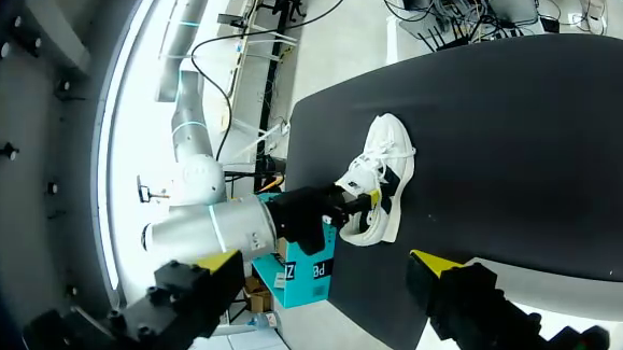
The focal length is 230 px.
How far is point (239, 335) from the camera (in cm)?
257.0
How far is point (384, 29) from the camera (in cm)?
151.5
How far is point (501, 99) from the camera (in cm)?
28.5
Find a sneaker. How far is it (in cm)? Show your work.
Location: (383, 169)
Edges: (357, 244), (391, 115)
Apparent size = √((391 − 357)² + (244 − 115)²) = 133 px
Real size ≈ 27.7 cm
Depth = focal length × real size / apparent size = 230 × 27.7 / 133 = 47.9 cm
